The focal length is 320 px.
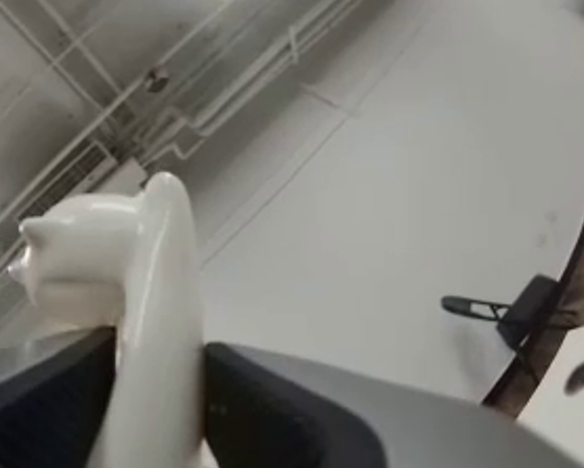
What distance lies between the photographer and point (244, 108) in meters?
3.039

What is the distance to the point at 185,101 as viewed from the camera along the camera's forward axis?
2570mm

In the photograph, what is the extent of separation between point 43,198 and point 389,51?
3.473 m

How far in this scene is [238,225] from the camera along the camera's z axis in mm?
2623

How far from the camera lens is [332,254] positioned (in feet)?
8.061

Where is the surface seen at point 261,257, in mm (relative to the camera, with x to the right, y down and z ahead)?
(-227, 180, 2511)

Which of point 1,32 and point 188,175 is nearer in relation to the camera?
point 1,32

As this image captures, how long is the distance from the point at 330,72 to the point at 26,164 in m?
3.012

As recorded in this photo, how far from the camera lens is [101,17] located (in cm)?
180.0

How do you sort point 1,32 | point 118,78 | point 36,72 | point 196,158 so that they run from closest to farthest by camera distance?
point 1,32, point 36,72, point 118,78, point 196,158

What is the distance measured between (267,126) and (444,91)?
1644 mm

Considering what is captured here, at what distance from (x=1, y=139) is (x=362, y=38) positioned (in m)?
3.618

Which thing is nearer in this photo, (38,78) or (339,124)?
(38,78)

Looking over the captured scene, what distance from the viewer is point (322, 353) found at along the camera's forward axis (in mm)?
2240

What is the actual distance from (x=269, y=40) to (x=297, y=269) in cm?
228.3

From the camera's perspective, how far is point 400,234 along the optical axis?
245.1cm

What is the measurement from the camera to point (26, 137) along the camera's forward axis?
1778 mm

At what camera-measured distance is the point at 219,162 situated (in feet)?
9.380

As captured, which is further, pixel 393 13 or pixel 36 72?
pixel 393 13

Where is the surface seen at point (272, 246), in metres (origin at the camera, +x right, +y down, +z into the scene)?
(-0.149, 0.099, 2.532)

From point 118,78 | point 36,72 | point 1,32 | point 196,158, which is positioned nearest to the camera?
point 1,32

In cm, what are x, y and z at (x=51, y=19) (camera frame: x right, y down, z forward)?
(-157.4, -152.0, 144.3)

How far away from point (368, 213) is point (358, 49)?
179.2 cm
